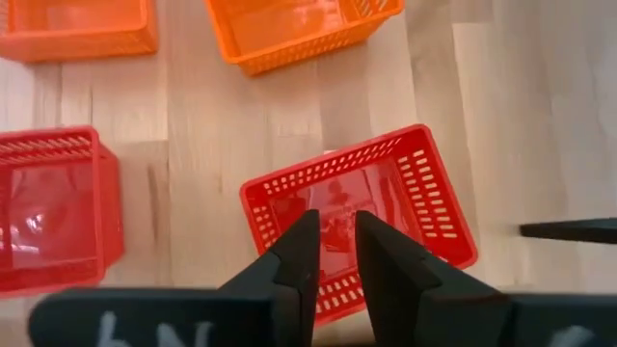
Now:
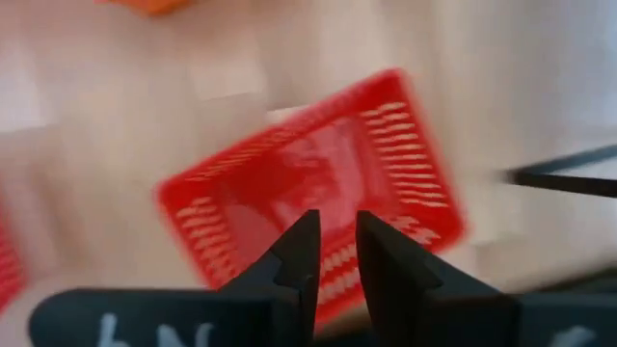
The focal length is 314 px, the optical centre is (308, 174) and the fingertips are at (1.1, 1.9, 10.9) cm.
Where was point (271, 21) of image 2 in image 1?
[333, 89]
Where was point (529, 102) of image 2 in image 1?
[537, 170]
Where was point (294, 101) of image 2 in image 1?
[344, 145]
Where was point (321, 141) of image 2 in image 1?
[363, 177]
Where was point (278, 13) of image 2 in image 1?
[339, 84]
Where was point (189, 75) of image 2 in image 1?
[270, 119]
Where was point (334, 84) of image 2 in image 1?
[375, 134]
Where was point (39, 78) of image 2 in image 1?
[170, 109]
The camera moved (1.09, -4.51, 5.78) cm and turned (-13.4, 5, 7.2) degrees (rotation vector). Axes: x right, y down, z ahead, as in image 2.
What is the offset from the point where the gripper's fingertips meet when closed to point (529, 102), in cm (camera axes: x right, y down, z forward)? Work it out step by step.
Match in image 1: (537, 170)
Lens distortion: small
Without the rotation = (537, 170) rotated by (13.4, -5, -7.2) degrees = (499, 71)
Parallax in y = 71 - 102 = -31 px
Pixels from centre = 71 - 174 = -103 px
Depth = (focal length · move down - pixels from centre · move ahead) / parallax = (314 · (-4.51) - (-103) · 5.78) / (-31) = (-1416.14 - (-595.34)) / (-31) = -820.8 / (-31) = 26.5 cm
Right of the camera ≈ 18.9 cm
Down from the camera ≈ -6.2 cm
Offset = (right, down, depth) - fingertips = (18.9, -6.2, 26.5) - (1.1, 1.9, 10.9) = (17.8, -8.1, 15.6) cm
Would closing now pinch that exact spot? no
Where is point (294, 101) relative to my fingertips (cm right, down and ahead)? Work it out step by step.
Match in image 1: (344, 145)
Lens distortion: small
Without the rotation = (344, 145) rotated by (13.4, -5, -7.2) degrees = (309, 66)
Parallax in y = 66 - 101 = -35 px
Pixels from centre = 66 - 174 = -108 px
Depth = (focal length · move down - pixels from centre · move ahead) / parallax = (314 · (-4.51) - (-108) · 5.78) / (-35) = (-1416.14 - (-624.24)) / (-35) = -791.9 / (-35) = 22.6 cm
Right of the camera = (x - centre x) · depth / focal length = (294 - 308) · 22.6 / 314 = -1.0 cm
Down from the camera = (y - centre y) · depth / focal length = (101 - 174) · 22.6 / 314 = -5.3 cm
Offset = (right, down, depth) - fingertips = (-1.0, -5.3, 22.6) - (1.1, 1.9, 10.9) = (-2.1, -7.2, 11.7) cm
Would closing now pinch that exact spot? no
